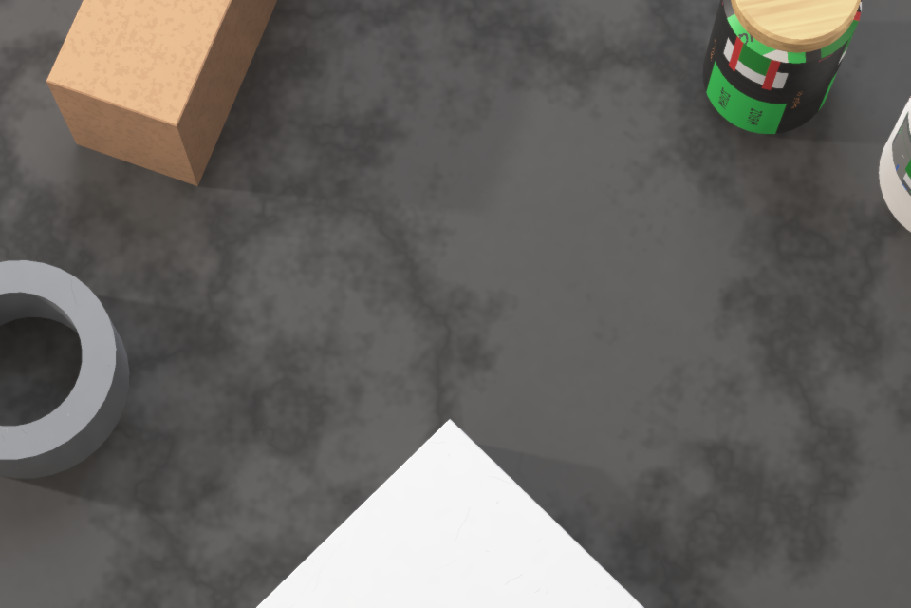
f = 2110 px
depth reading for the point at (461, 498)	113.3 centimeters
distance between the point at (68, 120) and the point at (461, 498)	31.4 centimeters
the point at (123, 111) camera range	115.3 centimeters
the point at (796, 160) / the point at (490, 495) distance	28.0 centimeters
